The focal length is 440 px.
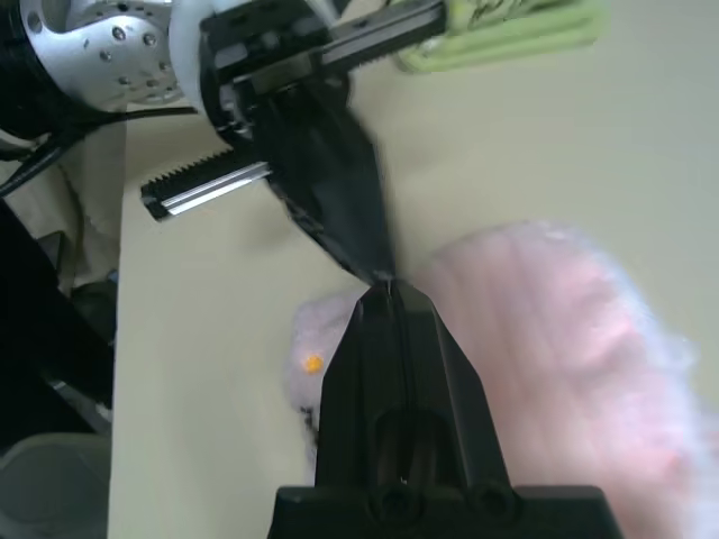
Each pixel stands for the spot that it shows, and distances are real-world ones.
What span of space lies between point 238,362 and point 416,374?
0.140m

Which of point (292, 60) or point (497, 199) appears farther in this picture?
point (497, 199)

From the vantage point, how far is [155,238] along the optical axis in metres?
0.269

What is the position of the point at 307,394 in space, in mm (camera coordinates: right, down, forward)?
(-20, 54, 190)

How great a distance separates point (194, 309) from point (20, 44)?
0.144 metres

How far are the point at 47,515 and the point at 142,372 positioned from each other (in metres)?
0.182

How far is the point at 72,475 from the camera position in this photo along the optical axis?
32.2 centimetres

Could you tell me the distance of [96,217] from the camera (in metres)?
1.208

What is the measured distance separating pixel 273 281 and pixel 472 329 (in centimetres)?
10.5

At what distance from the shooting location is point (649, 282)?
0.641 feet

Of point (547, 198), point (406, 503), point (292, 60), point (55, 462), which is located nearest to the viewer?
point (406, 503)

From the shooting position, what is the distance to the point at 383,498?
0.202 feet

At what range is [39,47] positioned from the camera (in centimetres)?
19.9

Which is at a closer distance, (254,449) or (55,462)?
(254,449)

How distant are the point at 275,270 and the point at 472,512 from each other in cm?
19.1

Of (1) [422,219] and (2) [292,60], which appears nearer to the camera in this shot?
(2) [292,60]

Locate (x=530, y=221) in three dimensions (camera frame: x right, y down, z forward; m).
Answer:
(0.090, -0.024, 0.225)

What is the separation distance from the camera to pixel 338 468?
75mm

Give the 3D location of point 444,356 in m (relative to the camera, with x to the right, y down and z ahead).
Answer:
(0.019, 0.019, 0.094)

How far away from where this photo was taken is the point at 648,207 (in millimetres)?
218

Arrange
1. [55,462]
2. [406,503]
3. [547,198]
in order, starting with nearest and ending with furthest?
1. [406,503]
2. [547,198]
3. [55,462]

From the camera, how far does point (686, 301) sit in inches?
7.40
